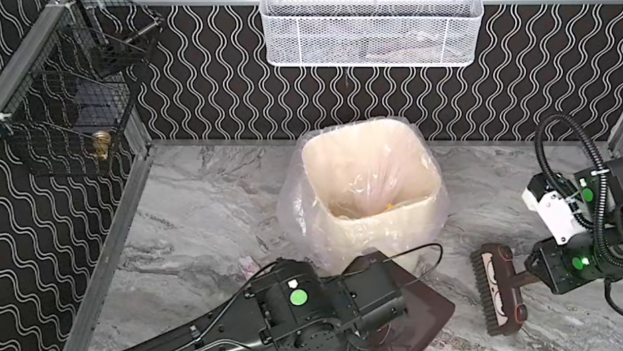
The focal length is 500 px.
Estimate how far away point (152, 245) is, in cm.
104.6
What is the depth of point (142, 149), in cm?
124.8
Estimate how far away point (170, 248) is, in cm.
103.9
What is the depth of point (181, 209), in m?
1.110
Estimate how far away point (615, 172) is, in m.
0.513
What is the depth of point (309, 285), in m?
0.466
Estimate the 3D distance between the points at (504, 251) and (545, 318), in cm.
24.4
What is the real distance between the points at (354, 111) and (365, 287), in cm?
75.1
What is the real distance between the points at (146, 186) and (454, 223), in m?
0.705
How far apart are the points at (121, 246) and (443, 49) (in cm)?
77.2
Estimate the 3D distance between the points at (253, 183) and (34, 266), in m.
0.457
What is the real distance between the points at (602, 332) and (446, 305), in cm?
39.0
